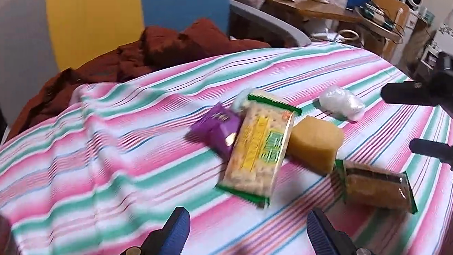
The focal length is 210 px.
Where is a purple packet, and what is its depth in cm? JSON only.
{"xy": [217, 126], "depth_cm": 22.1}
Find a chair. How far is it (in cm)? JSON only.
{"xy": [132, 1], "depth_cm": 52.6}
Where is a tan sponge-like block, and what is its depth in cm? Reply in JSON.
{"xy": [316, 140], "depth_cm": 21.5}
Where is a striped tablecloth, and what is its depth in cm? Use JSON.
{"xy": [121, 173], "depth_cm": 18.5}
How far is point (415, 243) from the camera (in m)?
0.170
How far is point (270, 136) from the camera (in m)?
0.206
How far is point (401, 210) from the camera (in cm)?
19.9
